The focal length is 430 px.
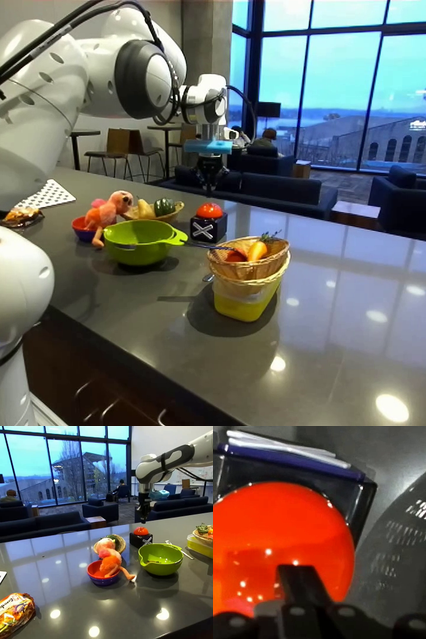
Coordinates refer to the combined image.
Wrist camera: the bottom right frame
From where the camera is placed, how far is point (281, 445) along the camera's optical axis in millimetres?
240

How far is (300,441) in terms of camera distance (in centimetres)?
30.0

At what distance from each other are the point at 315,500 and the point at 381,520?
0.130 meters

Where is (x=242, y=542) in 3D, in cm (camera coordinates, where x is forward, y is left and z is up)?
(20.0, 3.6, -0.5)

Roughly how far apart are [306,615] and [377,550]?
0.218m

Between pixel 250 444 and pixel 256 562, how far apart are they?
2.65 inches

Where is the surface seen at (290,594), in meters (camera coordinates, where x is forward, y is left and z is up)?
(0.144, 0.010, -0.020)

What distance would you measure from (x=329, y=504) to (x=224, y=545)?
5.4 centimetres

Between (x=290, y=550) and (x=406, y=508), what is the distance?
0.494ft

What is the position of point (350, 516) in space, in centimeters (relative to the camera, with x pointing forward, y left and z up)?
(24.4, -1.6, 0.9)

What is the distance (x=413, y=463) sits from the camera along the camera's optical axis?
32.3 cm

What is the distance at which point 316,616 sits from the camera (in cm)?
12.9

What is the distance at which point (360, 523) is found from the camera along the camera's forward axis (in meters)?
0.249

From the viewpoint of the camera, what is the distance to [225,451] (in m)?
0.218

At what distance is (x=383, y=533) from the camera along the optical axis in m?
0.336

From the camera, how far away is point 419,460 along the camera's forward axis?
0.323 meters

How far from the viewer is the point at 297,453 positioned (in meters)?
0.237

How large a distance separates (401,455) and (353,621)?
211 mm
